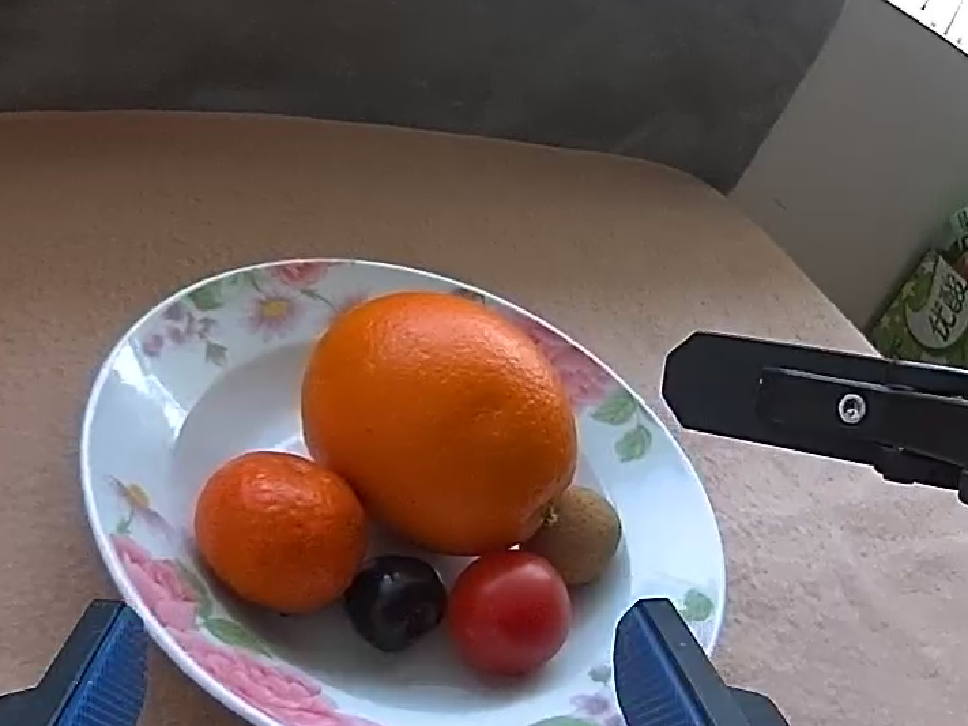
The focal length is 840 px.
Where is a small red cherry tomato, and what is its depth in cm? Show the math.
Pixel: (507, 621)
Endpoints: (509, 552), (509, 676)
Span in the image = 676 - 552 = 124 px
True span ≈ 3.1 cm
Distance from the camera = focal length × true span / span in the image = 840 × 3.1 / 124 = 21.0 cm
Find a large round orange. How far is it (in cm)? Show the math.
Pixel: (432, 401)
Endpoints: (324, 335), (553, 499)
Span in the image = √((553 - 324)² + (499 - 335)²) = 282 px
True span ≈ 7.1 cm
Distance from the camera = focal length × true span / span in the image = 840 × 7.1 / 282 = 21.1 cm
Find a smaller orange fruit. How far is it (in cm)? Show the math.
Pixel: (279, 530)
Endpoints: (202, 492), (355, 568)
Span in the image = √((355 - 202)² + (568 - 492)²) = 171 px
True span ≈ 3.9 cm
Distance from the camera = focal length × true span / span in the image = 840 × 3.9 / 171 = 19.2 cm
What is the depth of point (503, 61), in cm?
39.7
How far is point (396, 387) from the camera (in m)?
0.199
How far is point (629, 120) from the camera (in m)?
0.458
